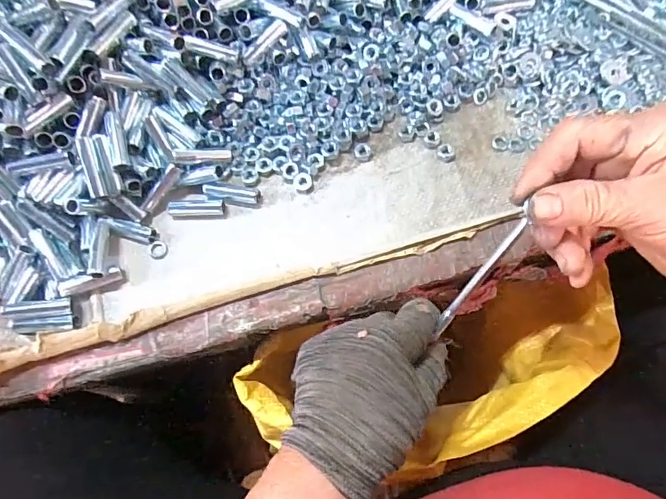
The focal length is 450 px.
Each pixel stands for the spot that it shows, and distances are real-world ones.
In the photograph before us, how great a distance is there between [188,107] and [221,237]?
103 mm

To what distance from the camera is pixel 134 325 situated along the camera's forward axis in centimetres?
32.1

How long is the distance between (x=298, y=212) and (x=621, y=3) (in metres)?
0.327

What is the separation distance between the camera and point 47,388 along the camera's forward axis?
12.28 inches

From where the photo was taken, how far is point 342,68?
14.56 inches

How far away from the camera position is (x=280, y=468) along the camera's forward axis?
266 millimetres

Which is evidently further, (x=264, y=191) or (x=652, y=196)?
(x=264, y=191)

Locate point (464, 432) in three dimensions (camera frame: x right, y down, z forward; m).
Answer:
(0.103, 0.143, 0.347)

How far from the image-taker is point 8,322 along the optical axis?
32.2 cm

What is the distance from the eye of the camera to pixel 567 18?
37.1 cm

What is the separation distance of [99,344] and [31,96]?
17.9 centimetres

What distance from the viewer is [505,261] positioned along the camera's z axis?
337 millimetres

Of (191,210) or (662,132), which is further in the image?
(191,210)

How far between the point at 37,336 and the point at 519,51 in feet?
1.391

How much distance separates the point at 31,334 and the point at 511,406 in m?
0.360

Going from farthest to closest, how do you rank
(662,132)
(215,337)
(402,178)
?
(402,178) > (215,337) > (662,132)

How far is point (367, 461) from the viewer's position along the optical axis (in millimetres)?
243

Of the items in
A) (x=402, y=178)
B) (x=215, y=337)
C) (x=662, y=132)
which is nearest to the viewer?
(x=662, y=132)

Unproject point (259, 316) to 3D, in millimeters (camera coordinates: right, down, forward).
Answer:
(-53, 48, 326)

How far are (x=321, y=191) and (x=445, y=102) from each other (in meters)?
0.129

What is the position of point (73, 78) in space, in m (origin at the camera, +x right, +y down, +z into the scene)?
(-0.185, -0.122, 0.326)

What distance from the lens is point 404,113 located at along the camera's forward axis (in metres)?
0.370

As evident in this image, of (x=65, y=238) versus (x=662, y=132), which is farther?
(x=65, y=238)
